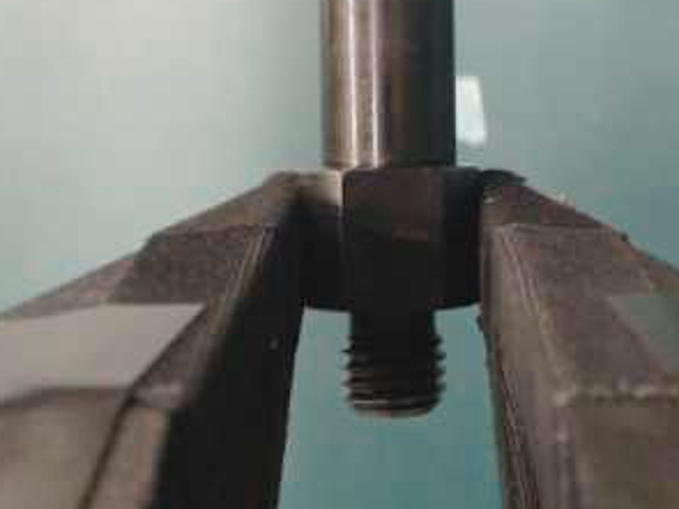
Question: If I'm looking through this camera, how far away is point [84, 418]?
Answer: 7.5 centimeters

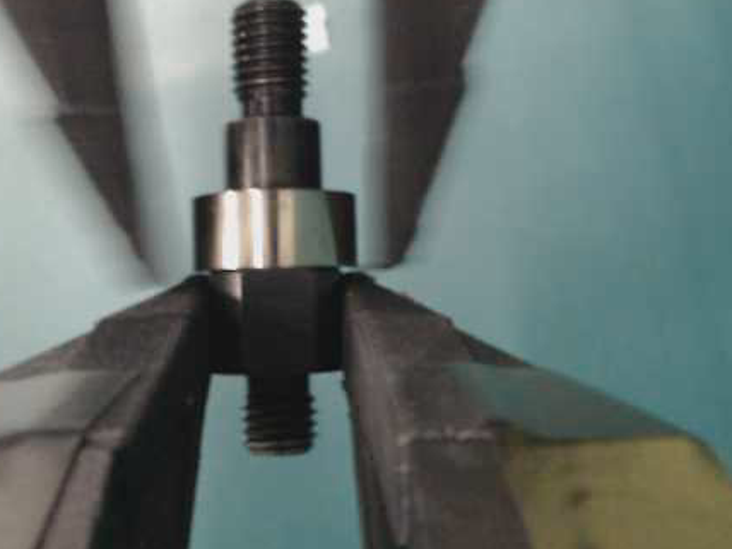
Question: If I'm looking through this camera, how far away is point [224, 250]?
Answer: 15.1 centimeters

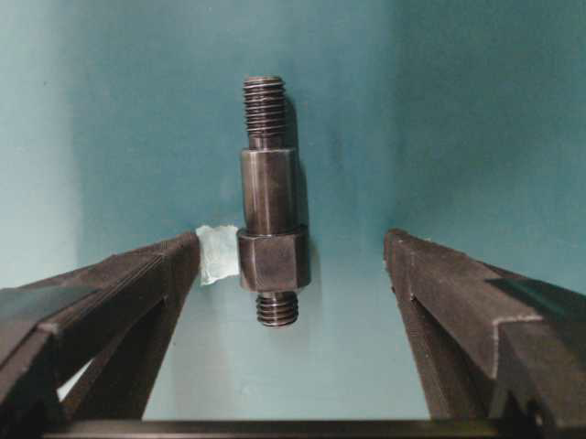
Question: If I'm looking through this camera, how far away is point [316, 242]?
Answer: 17.3 centimeters

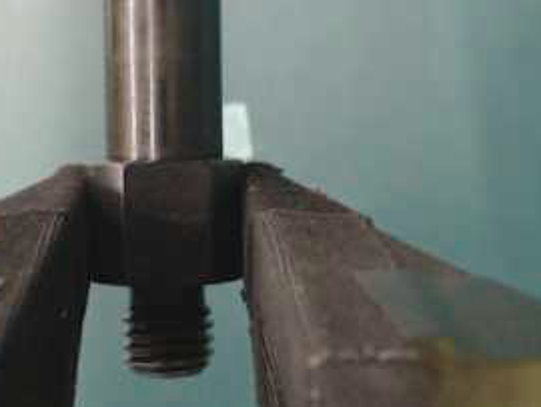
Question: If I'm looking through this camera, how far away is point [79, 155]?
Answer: 27.2 centimeters

